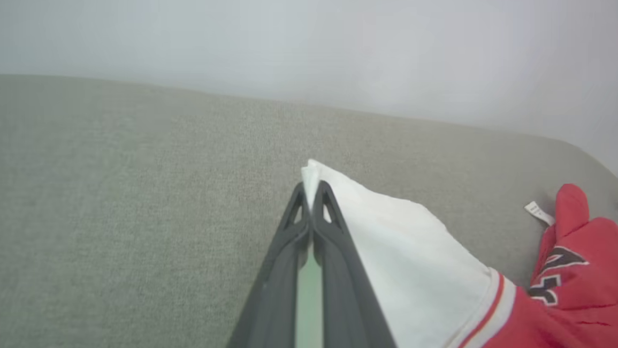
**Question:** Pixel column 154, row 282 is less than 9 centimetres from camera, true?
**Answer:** Nope.

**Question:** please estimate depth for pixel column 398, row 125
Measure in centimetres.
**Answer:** 35.6

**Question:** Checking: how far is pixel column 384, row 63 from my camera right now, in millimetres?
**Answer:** 464

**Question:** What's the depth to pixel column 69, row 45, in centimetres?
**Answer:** 35.7

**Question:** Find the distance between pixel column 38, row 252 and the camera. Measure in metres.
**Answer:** 0.144

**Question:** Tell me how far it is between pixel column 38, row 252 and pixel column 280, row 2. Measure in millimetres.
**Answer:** 390

